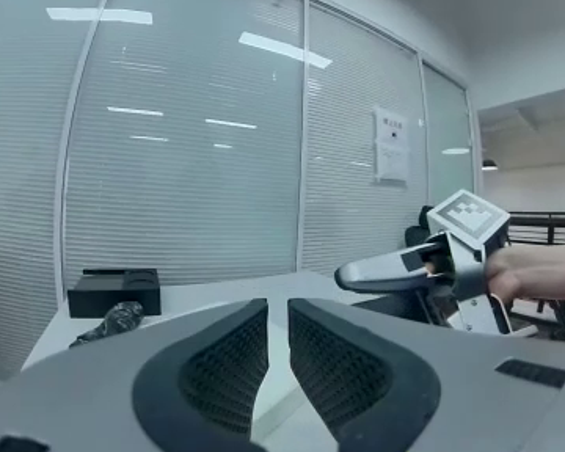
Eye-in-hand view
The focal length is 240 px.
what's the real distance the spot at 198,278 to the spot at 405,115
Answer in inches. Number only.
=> 62.1
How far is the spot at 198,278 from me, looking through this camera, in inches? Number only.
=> 38.4
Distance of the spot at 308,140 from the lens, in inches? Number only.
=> 43.3
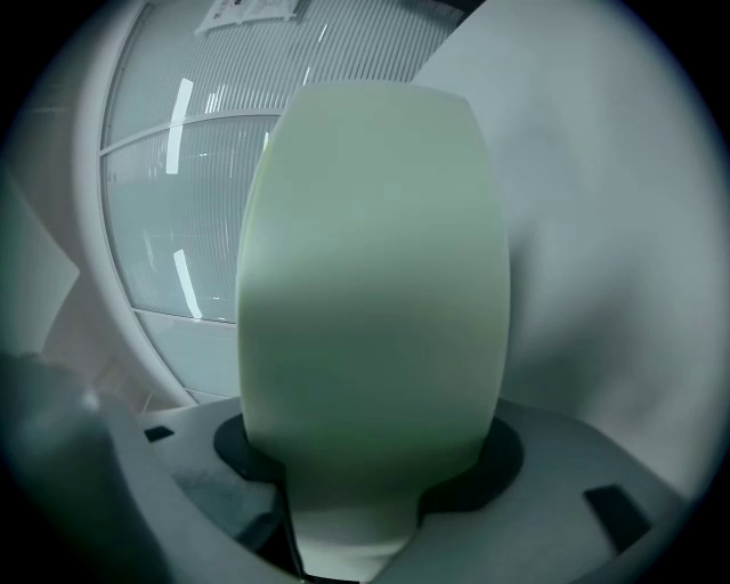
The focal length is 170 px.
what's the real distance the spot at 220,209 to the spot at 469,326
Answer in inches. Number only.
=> 34.8
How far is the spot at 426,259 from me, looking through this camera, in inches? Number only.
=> 2.4
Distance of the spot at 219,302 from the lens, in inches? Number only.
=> 30.4
